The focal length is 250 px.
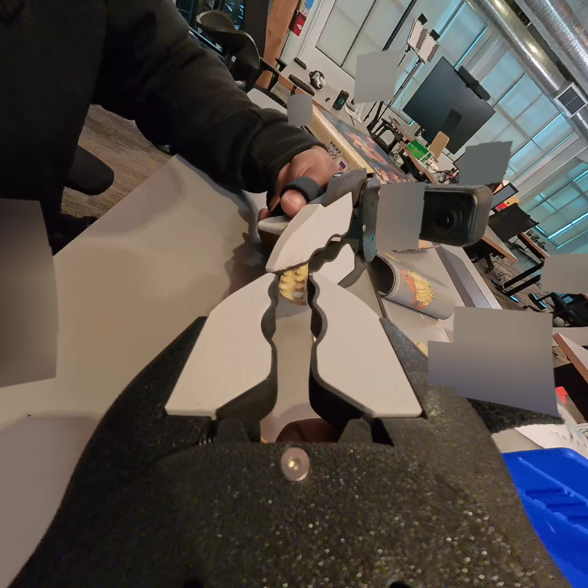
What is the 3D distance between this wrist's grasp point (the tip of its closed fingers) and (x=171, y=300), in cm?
10.5

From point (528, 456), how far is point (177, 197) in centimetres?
35.9

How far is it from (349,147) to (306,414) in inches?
18.13

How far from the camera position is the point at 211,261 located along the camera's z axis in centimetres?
23.2

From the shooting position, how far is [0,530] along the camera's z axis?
0.097 m

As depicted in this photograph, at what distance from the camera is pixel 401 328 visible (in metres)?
0.324

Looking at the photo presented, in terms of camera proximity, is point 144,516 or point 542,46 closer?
point 144,516

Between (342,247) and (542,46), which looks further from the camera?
(542,46)

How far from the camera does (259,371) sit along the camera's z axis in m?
0.073

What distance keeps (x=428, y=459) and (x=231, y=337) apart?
0.209 ft

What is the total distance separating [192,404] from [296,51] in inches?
268.86

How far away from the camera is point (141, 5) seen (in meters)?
0.219

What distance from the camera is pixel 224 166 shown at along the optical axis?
29.1cm

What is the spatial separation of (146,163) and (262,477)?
188.0 cm

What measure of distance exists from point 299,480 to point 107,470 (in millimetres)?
40

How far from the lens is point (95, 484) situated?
0.162 feet

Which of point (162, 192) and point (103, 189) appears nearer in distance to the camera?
point (162, 192)

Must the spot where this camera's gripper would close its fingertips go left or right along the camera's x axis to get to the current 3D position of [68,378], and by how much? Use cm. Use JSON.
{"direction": "left", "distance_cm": 12.1}

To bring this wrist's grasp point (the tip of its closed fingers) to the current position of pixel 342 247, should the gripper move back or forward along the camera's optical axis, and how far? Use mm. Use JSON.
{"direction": "forward", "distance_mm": 48}

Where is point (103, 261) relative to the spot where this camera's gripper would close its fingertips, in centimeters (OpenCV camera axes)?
(-13.9, -1.4, 3.6)

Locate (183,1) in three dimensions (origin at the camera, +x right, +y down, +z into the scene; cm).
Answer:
(-124.9, -331.4, 279.1)

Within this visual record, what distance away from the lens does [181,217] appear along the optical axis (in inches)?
9.71

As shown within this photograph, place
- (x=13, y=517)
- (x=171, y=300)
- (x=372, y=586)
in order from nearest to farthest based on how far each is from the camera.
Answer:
1. (x=372, y=586)
2. (x=13, y=517)
3. (x=171, y=300)

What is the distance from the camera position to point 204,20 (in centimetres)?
43.6

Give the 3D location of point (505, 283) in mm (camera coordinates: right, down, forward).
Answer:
(3589, -185, 4193)

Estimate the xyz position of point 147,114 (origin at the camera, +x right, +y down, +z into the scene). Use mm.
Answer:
(-169, -207, 286)

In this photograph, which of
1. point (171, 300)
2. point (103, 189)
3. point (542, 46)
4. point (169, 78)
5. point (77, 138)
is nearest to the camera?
point (171, 300)
